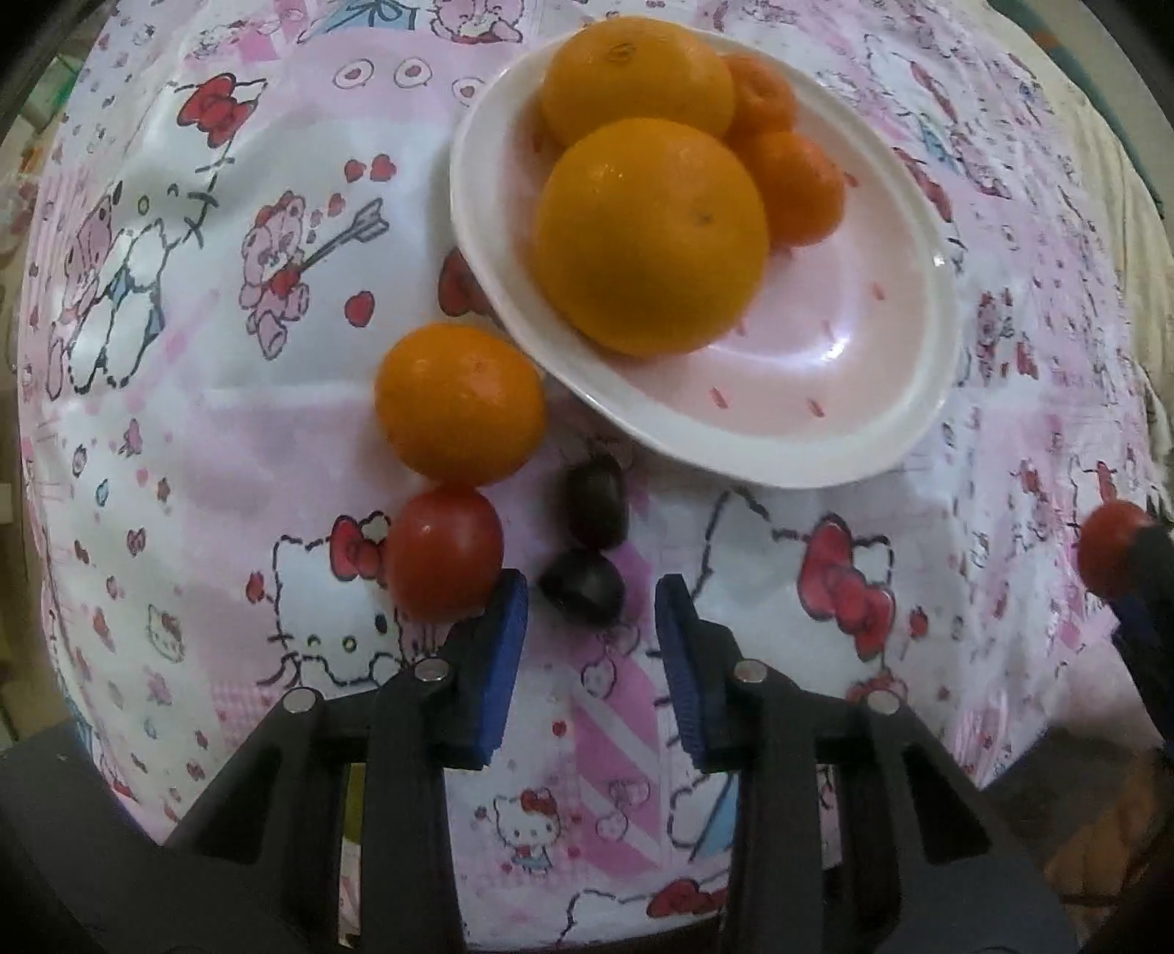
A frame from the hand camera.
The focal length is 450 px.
On which side should I place a label so it stays clear of the pink cartoon-print cloth at [220, 381], right or left? -> right
Suppose the right side of the image were blacked out. Would the part of the pink cartoon-print cloth at [220, 381] be hidden? -> no
